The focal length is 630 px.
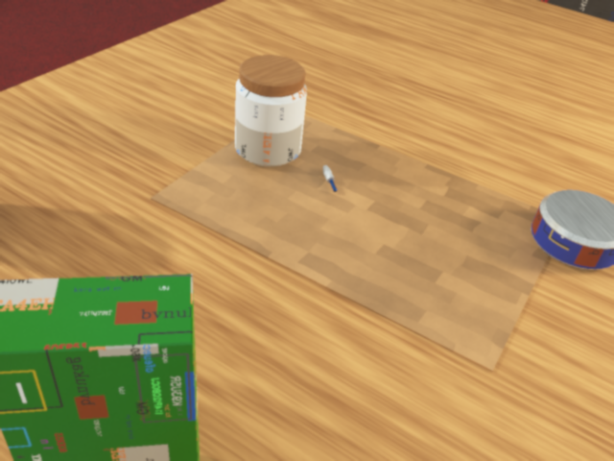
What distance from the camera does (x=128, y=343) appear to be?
0.267 meters

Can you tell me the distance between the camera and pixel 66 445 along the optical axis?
306mm

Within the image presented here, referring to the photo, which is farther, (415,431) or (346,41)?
(346,41)

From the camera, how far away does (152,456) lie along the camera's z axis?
12.74 inches

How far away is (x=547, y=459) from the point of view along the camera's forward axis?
429mm

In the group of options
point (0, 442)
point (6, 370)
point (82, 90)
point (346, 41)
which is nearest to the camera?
point (6, 370)

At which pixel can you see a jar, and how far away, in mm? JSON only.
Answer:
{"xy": [270, 109], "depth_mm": 610}

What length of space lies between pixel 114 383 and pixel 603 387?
37.7 centimetres

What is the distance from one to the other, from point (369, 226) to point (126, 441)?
13.54 inches

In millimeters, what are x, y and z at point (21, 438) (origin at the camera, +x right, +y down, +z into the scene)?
(-136, 99, 297)

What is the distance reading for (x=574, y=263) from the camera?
0.574m

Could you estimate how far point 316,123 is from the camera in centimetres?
73.6

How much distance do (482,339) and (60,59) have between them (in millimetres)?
2492

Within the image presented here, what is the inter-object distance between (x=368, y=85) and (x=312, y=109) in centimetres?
10.6

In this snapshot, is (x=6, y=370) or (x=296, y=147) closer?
(x=6, y=370)

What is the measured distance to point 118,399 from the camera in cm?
28.8

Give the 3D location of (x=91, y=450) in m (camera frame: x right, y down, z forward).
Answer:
(-0.108, 0.110, 0.313)

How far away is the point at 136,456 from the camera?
322 mm

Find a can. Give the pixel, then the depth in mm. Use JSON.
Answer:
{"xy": [576, 229], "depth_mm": 569}
